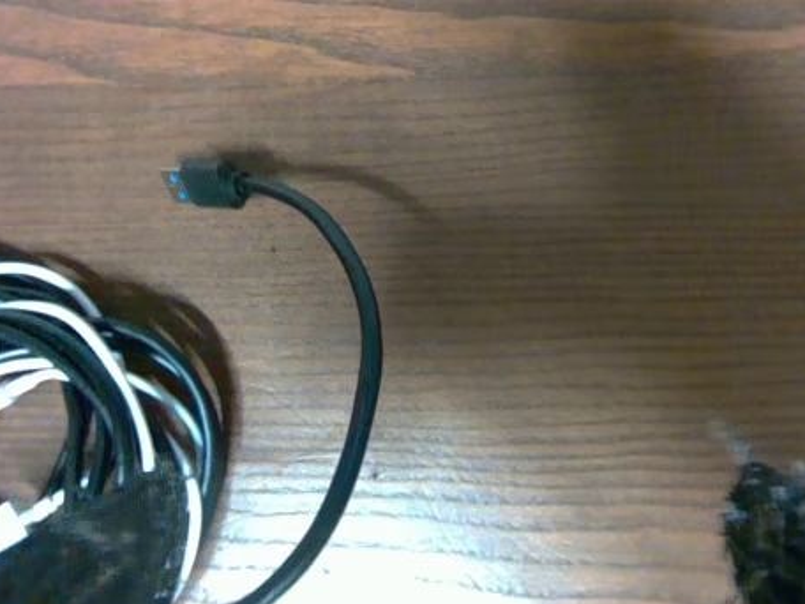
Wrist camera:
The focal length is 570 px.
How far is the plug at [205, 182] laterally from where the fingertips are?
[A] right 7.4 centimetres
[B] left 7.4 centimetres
[B] left 7.4 centimetres
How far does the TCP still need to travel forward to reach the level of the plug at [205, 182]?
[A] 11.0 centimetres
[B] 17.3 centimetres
[A] 11.0 centimetres
